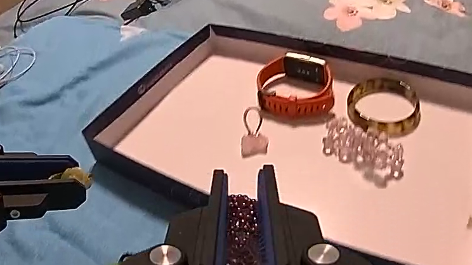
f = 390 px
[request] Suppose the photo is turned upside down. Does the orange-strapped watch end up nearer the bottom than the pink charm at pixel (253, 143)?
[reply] Yes.
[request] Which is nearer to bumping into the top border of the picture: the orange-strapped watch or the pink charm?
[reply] The orange-strapped watch.
